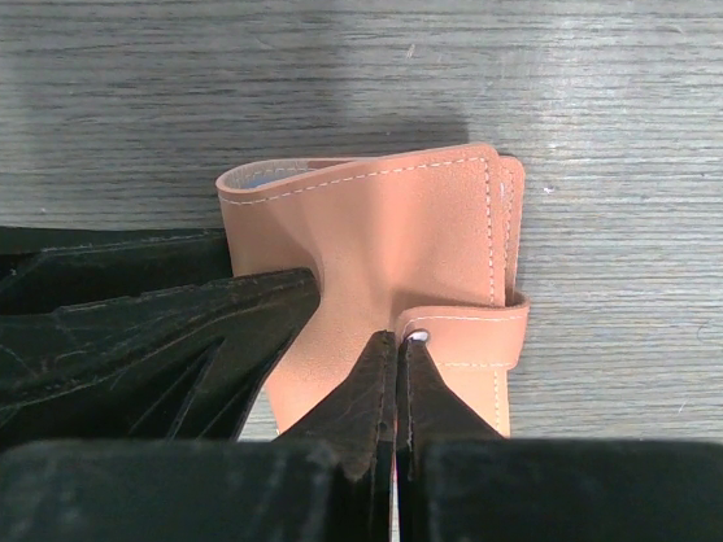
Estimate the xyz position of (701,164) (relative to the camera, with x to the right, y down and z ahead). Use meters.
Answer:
(0.096, -0.030, 0.150)

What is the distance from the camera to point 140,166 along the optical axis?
156 mm

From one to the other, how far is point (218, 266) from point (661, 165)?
12.4 centimetres

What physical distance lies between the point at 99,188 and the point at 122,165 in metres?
0.01

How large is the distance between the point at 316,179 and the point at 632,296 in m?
0.11

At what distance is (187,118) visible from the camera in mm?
150

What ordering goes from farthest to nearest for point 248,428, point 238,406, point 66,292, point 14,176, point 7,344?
point 248,428, point 14,176, point 238,406, point 66,292, point 7,344

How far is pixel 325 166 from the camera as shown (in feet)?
0.49

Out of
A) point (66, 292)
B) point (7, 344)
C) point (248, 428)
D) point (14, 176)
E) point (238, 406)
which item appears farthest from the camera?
point (248, 428)

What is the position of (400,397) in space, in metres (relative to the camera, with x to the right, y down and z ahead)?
(0.007, 0.023, 0.102)

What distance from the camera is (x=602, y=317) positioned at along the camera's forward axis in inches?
6.90

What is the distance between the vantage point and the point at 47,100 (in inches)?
5.84

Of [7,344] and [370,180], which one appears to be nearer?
[7,344]

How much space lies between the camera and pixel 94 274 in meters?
0.12

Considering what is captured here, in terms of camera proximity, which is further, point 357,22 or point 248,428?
point 248,428

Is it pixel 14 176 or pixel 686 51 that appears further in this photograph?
pixel 14 176

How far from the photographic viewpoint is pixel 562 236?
0.16 meters

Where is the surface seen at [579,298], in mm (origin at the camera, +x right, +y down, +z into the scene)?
(69, 9, 172)

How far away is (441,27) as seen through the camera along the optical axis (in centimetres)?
13.7

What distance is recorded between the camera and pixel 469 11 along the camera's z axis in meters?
0.14

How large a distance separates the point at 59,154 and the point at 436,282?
0.345ft

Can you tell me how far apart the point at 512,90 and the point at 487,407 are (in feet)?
0.30

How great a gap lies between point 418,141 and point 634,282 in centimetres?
8.2
